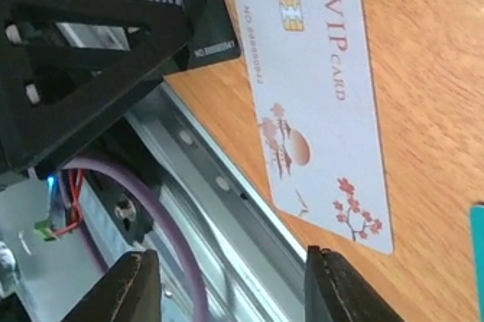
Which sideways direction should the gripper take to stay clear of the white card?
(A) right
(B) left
(B) left
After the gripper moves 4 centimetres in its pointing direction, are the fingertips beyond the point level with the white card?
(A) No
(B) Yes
(A) No
